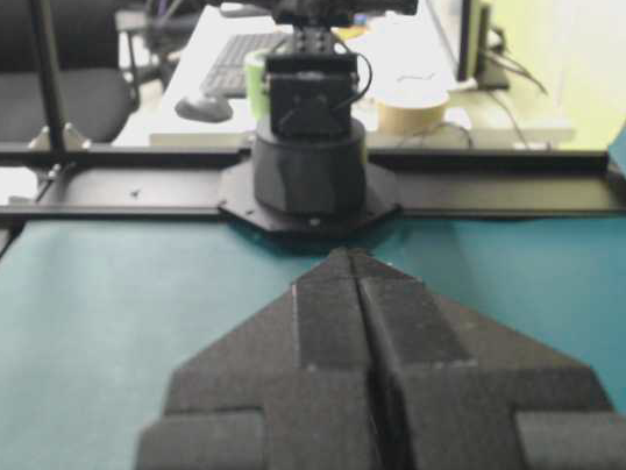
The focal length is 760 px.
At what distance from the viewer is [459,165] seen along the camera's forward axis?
0.929 meters

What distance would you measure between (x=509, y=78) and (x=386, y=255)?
670 millimetres

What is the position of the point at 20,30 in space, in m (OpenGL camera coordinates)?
(-0.814, 0.568, -2.105)

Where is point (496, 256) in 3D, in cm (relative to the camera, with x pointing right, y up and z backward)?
(17.9, -2.1, -74.2)

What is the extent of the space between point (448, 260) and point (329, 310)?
635mm

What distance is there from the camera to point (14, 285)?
70.0 cm

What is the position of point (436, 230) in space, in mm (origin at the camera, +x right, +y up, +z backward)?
(129, 4, -788)

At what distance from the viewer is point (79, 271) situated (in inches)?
28.40

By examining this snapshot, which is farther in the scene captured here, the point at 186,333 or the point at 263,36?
the point at 263,36

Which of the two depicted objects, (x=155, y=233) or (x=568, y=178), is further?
(x=568, y=178)

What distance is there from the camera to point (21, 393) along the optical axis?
0.567m

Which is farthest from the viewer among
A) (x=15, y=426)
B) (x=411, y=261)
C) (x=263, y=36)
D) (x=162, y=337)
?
(x=263, y=36)

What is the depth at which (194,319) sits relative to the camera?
652mm

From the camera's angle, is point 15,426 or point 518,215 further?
point 518,215

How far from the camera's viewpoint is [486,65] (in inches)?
52.73

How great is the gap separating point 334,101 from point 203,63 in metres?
0.730

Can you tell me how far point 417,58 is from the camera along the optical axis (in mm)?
1390

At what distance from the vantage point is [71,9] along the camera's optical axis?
2015 millimetres

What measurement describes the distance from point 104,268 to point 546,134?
26.45 inches

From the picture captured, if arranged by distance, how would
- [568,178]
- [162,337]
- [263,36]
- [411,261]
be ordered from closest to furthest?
[162,337], [411,261], [568,178], [263,36]

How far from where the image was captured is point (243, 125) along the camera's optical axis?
1081 mm

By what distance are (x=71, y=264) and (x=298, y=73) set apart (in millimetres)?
286

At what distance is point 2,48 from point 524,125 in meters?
1.599
